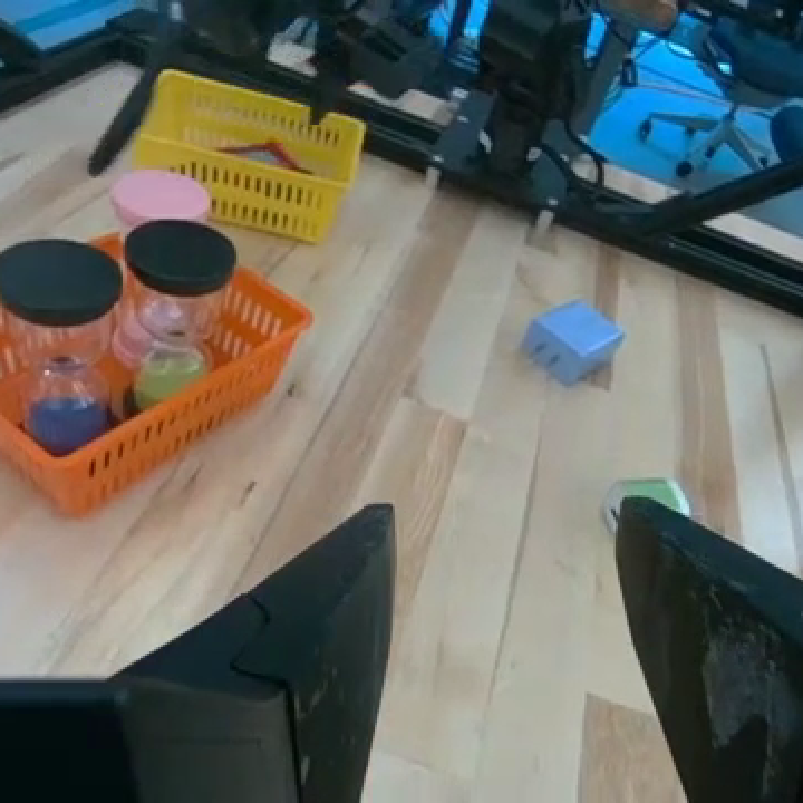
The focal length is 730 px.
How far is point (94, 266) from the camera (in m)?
0.284
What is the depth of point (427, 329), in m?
0.489
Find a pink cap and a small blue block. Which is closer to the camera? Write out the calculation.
Pink cap: at (155, 192), depth ≈ 33.5 cm
Small blue block: at (574, 337), depth ≈ 48.4 cm
Depths: 33.5 < 48.4
Answer: pink cap
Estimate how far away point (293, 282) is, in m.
0.485
